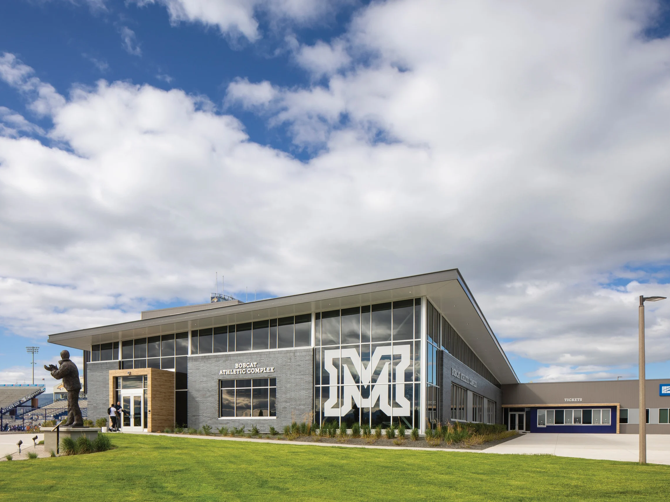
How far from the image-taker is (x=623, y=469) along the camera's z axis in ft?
50.3

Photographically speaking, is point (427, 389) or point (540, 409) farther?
point (540, 409)

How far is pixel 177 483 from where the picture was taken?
12.3 m

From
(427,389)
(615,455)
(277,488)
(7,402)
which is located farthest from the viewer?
(7,402)

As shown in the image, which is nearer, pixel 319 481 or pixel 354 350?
pixel 319 481

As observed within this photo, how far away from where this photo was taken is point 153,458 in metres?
16.3

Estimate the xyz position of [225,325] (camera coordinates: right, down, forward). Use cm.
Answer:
(-694, 480, 3440)

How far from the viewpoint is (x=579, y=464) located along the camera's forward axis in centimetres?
1646

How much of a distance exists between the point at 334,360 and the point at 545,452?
39.4ft

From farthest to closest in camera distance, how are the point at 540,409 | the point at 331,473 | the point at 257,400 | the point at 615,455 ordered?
the point at 540,409 > the point at 257,400 > the point at 615,455 > the point at 331,473

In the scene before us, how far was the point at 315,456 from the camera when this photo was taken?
56.2ft

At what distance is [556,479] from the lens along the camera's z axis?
43.3 feet

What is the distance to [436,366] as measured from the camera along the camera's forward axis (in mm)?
28377

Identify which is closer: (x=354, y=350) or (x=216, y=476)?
(x=216, y=476)

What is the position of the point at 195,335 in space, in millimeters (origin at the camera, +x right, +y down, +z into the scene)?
(-9172, 5559, 35620)

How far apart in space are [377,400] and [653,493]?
17.1 metres

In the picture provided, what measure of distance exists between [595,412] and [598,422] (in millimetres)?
1060

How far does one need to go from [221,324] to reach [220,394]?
4295mm

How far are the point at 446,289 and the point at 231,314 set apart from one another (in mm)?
12869

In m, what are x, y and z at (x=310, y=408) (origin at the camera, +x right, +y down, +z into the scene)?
(-1.34, 8.65, 29.64)

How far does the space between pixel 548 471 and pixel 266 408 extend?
64.6 ft

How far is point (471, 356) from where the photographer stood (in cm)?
4419

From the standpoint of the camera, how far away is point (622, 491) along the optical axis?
1157cm
